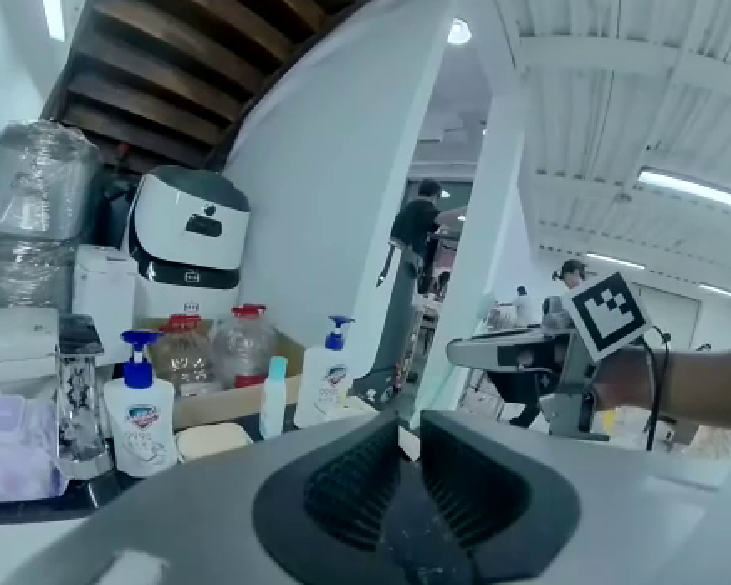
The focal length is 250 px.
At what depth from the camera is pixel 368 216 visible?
896 mm

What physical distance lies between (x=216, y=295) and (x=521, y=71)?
7.385 feet

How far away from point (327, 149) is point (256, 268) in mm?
707

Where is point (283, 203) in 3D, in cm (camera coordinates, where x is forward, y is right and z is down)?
(125.6, -42.6, -45.2)

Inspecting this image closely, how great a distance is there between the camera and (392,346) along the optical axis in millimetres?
1568

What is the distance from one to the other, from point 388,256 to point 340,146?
0.62m

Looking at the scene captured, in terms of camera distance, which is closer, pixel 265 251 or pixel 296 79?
pixel 265 251

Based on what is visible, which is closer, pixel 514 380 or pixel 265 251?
pixel 514 380

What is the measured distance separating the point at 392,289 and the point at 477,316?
553 millimetres

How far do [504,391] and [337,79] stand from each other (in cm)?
161.2

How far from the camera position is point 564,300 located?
17.1 cm

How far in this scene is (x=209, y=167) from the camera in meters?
1.85

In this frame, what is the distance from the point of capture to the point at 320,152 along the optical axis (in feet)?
3.70

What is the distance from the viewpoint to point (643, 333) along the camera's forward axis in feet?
0.43

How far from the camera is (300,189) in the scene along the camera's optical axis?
1179 millimetres

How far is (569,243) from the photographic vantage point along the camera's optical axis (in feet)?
11.62

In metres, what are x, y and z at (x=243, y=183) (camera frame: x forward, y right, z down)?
(1.629, -0.856, -0.742)

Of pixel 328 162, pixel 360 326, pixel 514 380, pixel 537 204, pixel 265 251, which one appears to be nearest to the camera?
pixel 514 380

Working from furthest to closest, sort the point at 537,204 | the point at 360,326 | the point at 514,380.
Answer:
the point at 537,204 → the point at 360,326 → the point at 514,380

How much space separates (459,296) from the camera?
1.51 metres

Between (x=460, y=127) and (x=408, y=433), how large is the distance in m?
5.87

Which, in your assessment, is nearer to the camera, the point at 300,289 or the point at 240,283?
the point at 300,289

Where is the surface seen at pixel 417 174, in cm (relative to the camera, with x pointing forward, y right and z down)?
(676.5, 141.2, -341.5)
